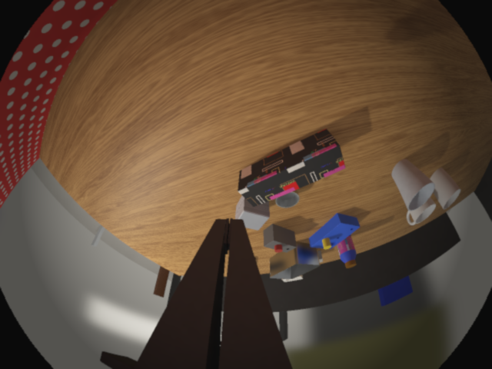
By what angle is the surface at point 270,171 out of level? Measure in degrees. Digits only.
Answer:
89
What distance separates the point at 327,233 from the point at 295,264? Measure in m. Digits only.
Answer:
0.226
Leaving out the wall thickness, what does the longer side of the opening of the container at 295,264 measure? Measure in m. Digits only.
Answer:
0.144
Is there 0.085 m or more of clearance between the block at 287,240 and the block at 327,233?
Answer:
No
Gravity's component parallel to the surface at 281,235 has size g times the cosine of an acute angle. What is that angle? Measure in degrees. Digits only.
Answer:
0
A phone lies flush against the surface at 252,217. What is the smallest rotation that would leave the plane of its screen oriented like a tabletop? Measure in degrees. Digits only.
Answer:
1
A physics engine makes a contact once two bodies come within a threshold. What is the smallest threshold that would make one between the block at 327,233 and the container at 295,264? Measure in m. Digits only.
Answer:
0.027
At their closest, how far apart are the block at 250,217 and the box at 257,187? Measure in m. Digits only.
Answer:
0.013
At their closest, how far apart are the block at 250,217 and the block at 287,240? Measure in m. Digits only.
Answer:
0.057
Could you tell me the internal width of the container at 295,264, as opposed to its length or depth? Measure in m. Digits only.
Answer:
0.089
